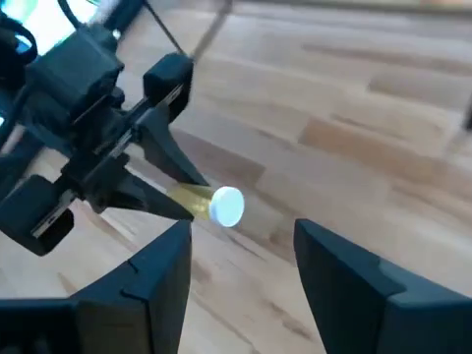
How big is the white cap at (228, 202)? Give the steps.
Real size ≈ 2.9 cm
Edge pixels: (221, 224), (233, 188)
Apparent size = √((233 − 221)² + (224 − 188)²) = 38 px
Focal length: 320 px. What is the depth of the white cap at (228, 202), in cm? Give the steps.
Depth = focal length × real size / apparent size = 320 × 2.9 / 38 = 24.4 cm
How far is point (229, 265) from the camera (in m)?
0.368
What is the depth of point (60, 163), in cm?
58.6
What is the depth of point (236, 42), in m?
0.510
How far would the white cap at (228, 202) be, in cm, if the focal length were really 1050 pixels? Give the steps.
Depth = focal length × real size / apparent size = 1050 × 2.9 / 38 = 80.1 cm
